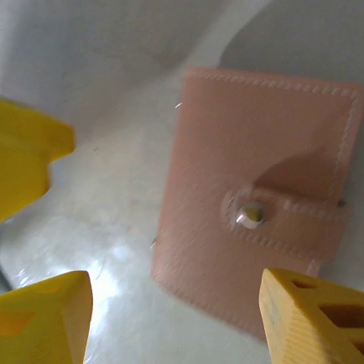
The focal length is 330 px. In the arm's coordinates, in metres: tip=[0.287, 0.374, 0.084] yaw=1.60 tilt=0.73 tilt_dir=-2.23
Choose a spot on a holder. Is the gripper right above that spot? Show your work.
Holder: at (265, 197)
Spot straight below the gripper: (244, 247)
Gap right in the picture ≈ 0.011 m
Gap up in the picture ≈ 0.022 m
Picture right, in the arm's axes = (cos(yaw), sin(yaw)) = (cos(1.60), sin(1.60)) = (-0.029, 1.000)
Picture up, in the arm's axes = (-sin(yaw), cos(yaw)) = (-1.000, -0.029)
Move = gap right · picture right + gap up · picture up = 0.011 · (-0.029, 1.000) + 0.022 · (-1.000, -0.029) = (-0.022, 0.010) m
Target = tip + move = (0.287, 0.374) + (-0.022, 0.010) = (0.265, 0.384) m
Length of the move = √((-0.022)² + 0.010²) = 0.024 m
Lined up (within 0.02 m)? 0.024 ≥ 0.02, so no
